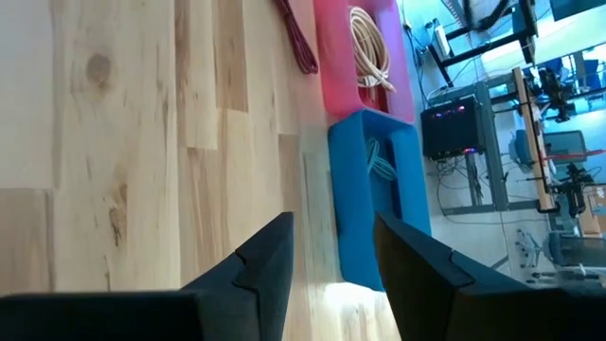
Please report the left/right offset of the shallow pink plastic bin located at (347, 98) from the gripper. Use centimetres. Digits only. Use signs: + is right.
4.5
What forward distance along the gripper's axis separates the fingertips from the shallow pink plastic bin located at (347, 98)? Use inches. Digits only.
14.1
